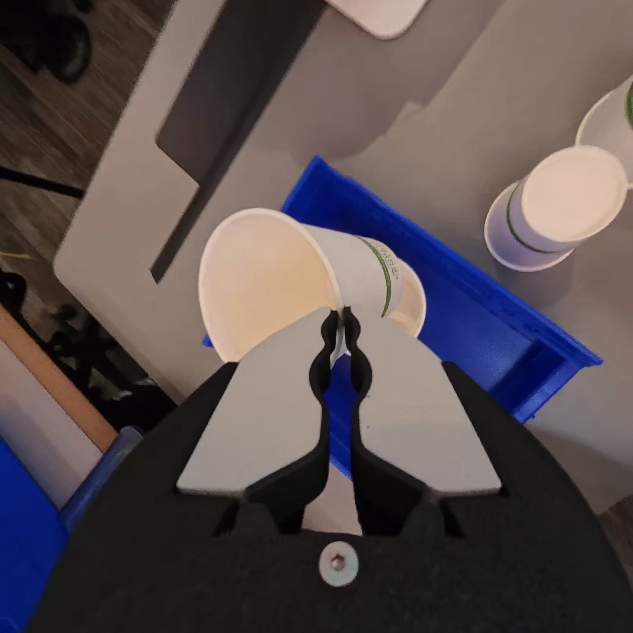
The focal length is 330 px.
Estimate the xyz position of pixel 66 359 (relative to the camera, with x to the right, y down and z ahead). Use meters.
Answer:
(-0.963, 0.174, 1.381)

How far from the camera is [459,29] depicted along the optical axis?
1.097 ft

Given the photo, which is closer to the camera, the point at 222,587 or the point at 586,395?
the point at 222,587

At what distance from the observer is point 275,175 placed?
0.42 meters

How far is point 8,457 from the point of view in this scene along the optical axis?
1.565ft

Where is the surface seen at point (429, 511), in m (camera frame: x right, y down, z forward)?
(0.020, 0.035, 0.055)

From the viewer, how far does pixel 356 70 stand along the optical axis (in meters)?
0.38

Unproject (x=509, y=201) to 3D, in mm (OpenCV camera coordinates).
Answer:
(160, -94, 264)

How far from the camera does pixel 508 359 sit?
333mm

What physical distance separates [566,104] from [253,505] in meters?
0.42

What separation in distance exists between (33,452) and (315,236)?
0.54 meters

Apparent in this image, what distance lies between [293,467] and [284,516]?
0.045 feet

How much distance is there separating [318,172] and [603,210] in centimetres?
22.1

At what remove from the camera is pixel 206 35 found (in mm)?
440

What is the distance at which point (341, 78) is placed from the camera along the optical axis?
15.04 inches

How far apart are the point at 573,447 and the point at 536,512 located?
362 mm

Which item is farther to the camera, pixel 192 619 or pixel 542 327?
pixel 542 327

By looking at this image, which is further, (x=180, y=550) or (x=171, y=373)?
(x=171, y=373)

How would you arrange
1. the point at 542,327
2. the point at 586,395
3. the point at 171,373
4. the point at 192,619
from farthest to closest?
the point at 171,373 → the point at 586,395 → the point at 542,327 → the point at 192,619

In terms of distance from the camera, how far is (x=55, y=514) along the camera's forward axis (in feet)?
1.49

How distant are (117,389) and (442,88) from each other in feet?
5.46

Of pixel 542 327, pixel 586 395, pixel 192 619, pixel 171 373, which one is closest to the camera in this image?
pixel 192 619

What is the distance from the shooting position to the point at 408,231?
0.936 feet
